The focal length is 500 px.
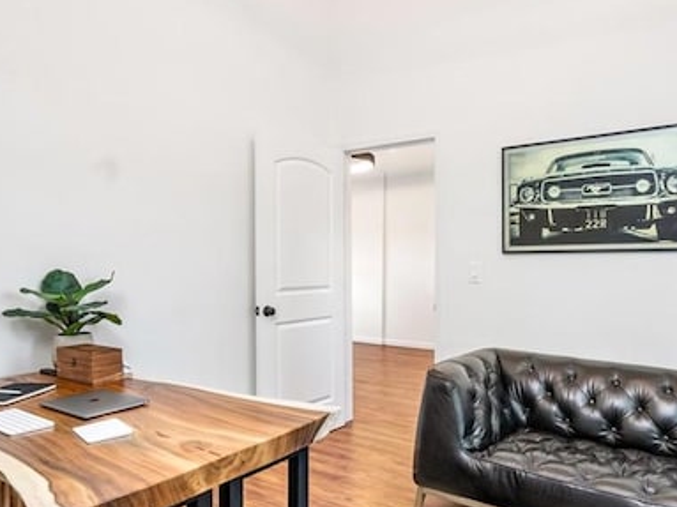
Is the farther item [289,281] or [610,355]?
[289,281]

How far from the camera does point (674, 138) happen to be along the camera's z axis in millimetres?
2509

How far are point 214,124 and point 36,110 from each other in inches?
38.8

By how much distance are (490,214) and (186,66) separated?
6.70 ft

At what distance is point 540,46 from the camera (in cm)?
303

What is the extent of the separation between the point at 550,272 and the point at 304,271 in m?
1.65

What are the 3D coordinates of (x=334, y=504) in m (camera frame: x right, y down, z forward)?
(-0.01, 1.27, 2.51)

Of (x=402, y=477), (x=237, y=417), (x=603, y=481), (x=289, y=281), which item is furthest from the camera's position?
(x=289, y=281)

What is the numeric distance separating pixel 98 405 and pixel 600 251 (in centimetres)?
256

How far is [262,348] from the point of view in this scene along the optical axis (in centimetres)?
333

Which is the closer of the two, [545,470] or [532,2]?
[545,470]

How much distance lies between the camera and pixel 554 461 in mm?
2066

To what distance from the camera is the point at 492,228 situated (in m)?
3.20

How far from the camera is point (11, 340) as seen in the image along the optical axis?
238 cm

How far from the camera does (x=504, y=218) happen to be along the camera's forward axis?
10.3ft

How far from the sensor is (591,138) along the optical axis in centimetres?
280

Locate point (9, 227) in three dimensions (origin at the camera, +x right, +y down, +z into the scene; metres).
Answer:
(-1.40, -0.11, 2.37)

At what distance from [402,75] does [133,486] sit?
325 cm

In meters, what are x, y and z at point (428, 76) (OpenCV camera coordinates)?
(0.65, -1.24, 3.53)

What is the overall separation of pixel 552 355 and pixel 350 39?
278 cm

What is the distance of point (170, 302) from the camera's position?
299 centimetres

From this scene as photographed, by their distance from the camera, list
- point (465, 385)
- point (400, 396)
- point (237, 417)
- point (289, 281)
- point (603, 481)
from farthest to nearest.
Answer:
1. point (400, 396)
2. point (289, 281)
3. point (465, 385)
4. point (603, 481)
5. point (237, 417)

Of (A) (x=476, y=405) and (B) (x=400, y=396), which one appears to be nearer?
(A) (x=476, y=405)
